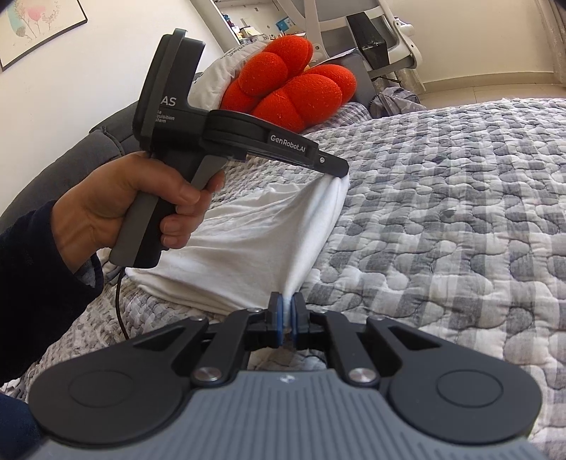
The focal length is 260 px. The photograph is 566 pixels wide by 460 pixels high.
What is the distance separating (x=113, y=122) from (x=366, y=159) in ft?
3.23

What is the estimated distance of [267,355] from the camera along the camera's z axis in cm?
13.2

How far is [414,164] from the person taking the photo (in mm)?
235

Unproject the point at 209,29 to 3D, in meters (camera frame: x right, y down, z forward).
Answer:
(-0.460, -1.249, 1.197)

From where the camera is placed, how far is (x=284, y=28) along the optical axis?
1.66 meters

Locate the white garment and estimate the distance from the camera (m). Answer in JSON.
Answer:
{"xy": [248, 248], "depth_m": 0.229}

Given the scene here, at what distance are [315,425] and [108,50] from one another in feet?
4.88

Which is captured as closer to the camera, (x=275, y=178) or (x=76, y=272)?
(x=76, y=272)

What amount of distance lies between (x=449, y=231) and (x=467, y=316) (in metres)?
0.07

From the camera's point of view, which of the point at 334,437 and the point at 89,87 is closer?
the point at 334,437

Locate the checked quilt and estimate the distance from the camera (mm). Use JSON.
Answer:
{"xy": [442, 212], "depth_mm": 165}

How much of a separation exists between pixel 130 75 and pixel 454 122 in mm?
1321

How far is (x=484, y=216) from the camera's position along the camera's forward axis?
0.14m

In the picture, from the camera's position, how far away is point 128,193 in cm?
16.9

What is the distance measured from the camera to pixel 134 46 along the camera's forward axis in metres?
0.91

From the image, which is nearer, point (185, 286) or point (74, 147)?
point (185, 286)

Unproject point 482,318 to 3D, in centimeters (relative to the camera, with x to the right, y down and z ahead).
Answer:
(9.5, 4.1, 9.6)

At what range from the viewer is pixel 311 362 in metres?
0.13

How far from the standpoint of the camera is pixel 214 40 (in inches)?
48.48
